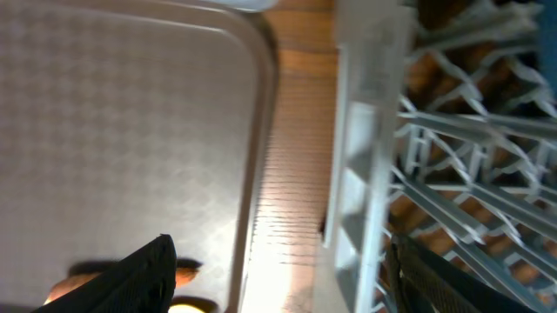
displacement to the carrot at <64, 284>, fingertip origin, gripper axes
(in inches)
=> For the tool tip to get to the carrot at <64, 284>, move it 7.1 inches left, 5.1 inches down and 3.9 inches forward.
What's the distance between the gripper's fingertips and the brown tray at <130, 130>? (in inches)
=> Straight-line range from the fingertips to the brown tray at <130, 130>: 7.3 inches.
